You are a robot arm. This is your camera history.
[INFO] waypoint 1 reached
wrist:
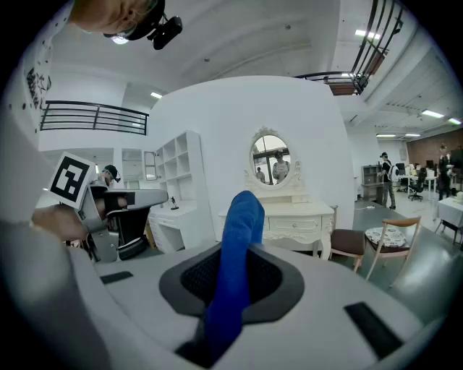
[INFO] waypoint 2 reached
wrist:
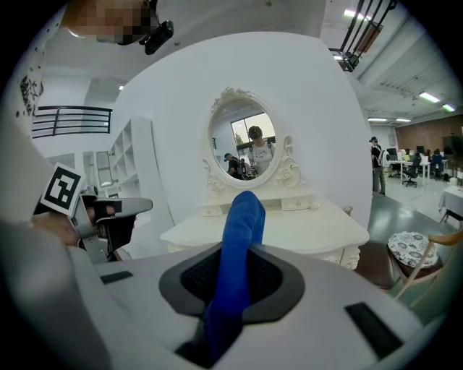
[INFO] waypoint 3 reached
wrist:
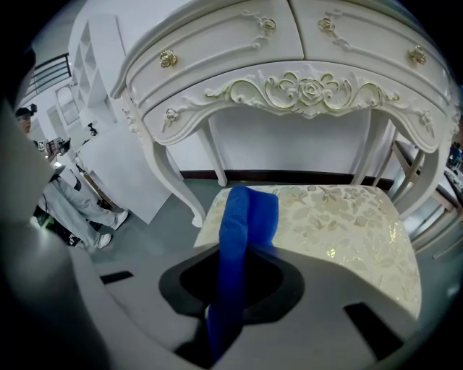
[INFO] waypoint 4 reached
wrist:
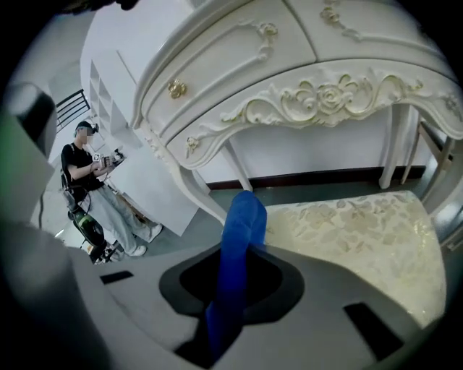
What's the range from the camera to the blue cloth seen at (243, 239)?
0.3 feet
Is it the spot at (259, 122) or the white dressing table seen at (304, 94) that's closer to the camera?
The white dressing table seen at (304, 94)
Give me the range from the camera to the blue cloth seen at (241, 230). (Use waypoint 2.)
0.3 feet
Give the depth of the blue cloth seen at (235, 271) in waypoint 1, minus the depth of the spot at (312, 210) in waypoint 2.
-1.3 feet
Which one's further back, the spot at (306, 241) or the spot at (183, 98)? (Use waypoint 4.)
The spot at (183, 98)
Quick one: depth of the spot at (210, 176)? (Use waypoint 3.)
3.1 feet
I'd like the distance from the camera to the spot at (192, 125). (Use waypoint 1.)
5.4 feet
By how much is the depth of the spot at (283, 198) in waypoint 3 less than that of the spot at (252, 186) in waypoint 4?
2.4 feet
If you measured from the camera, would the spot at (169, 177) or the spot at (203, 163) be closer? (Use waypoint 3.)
The spot at (169, 177)
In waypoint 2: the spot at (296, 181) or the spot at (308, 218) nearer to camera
The spot at (308, 218)
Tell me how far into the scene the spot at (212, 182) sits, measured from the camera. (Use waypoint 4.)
3.6 feet
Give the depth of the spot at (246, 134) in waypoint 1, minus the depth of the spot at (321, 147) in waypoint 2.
2.3 feet
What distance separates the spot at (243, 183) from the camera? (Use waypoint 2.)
2.3 feet
